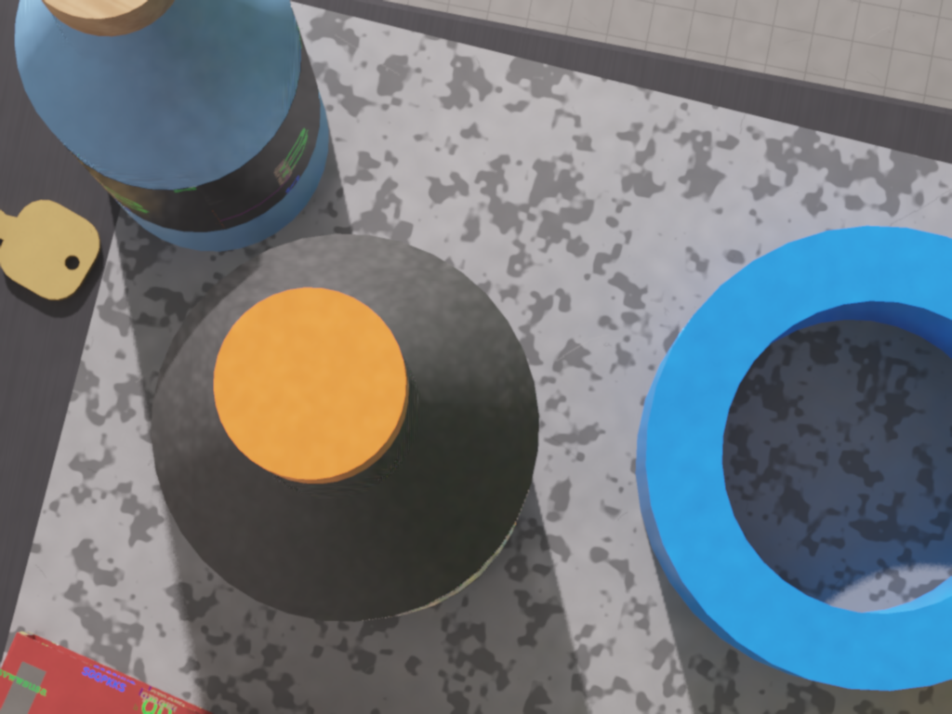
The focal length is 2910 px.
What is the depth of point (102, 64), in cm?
57.5
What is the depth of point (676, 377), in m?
0.707
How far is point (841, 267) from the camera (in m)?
0.709
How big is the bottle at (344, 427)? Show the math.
Real span: about 7.5 cm
Edges: (344, 234), (344, 620)
Span in the image = 620 - 234 = 386 px
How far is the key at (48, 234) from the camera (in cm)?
75.2
